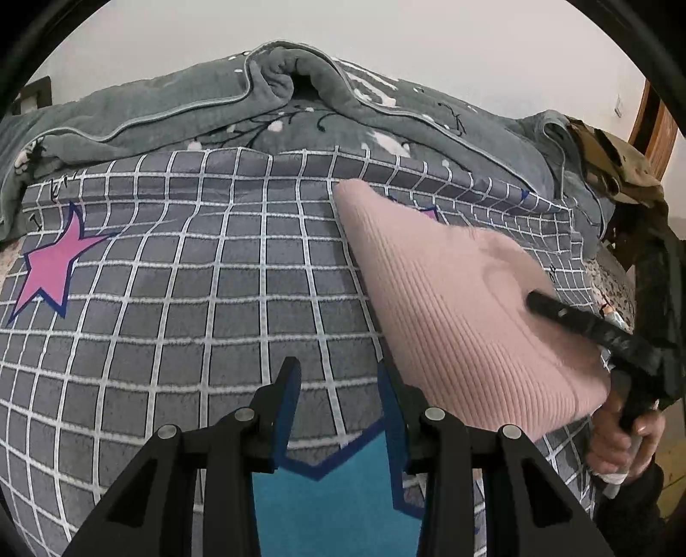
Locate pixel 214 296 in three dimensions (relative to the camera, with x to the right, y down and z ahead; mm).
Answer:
(-101, -2, 198)

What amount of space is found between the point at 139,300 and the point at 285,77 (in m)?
0.33

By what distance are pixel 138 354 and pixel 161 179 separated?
0.682 feet

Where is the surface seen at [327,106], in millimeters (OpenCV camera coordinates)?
(-17, -279, 309)

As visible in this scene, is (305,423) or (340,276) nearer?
(305,423)

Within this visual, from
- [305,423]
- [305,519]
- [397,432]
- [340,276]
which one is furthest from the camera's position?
[340,276]

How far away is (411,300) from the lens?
17.7 cm

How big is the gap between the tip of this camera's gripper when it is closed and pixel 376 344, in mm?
76

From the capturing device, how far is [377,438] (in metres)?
0.15

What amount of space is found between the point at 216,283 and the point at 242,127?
0.22 metres

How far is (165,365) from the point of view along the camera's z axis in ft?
0.49

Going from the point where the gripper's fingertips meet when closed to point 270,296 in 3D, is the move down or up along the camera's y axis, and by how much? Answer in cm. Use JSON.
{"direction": "up", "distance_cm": 3.6}

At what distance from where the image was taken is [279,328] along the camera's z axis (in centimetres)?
19.2

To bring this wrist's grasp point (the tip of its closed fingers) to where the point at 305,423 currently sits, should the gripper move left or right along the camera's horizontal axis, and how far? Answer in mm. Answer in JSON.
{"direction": "left", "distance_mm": 20}

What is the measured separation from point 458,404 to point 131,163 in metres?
0.40

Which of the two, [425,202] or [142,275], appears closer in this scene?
[142,275]

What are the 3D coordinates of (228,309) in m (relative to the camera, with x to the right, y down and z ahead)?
(-0.086, 0.009, 0.193)

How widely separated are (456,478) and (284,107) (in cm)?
40.4

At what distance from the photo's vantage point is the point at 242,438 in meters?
0.07

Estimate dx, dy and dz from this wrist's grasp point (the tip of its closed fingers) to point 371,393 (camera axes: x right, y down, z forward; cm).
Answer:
(2.2, 3.0, 4.1)

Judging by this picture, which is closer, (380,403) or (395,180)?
(380,403)

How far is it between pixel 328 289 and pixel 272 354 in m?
0.08

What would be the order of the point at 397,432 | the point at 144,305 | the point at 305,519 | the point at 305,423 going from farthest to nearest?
the point at 144,305
the point at 305,423
the point at 305,519
the point at 397,432

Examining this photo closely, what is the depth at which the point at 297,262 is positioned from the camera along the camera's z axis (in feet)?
0.79

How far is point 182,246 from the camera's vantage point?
0.22 meters

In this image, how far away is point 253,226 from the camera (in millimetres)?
262

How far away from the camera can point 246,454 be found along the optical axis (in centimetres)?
6.4
